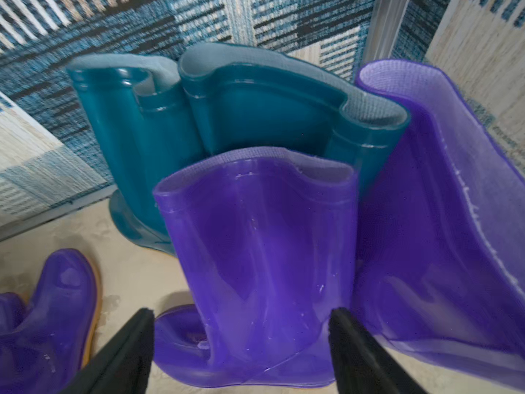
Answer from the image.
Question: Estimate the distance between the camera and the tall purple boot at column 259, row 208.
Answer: 0.19m.

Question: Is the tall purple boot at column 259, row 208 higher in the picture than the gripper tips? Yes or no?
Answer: Yes.

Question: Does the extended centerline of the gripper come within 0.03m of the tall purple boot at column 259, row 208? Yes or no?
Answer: Yes.

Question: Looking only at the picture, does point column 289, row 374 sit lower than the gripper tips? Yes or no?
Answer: Yes.

